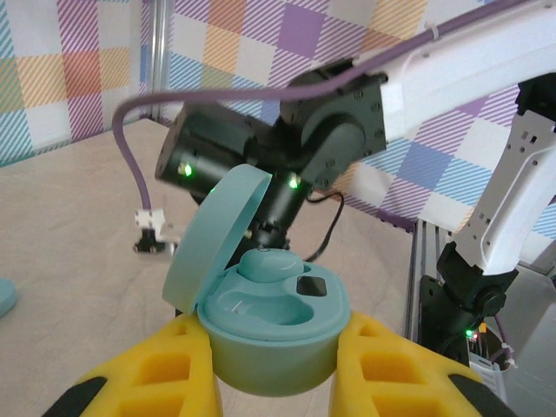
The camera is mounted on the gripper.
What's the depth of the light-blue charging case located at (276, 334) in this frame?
around 0.072 metres

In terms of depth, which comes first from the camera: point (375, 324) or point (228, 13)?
point (375, 324)

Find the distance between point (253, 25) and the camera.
around 0.750 metres

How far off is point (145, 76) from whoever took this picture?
around 0.861 metres

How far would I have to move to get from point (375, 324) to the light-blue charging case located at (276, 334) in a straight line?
around 0.026 metres

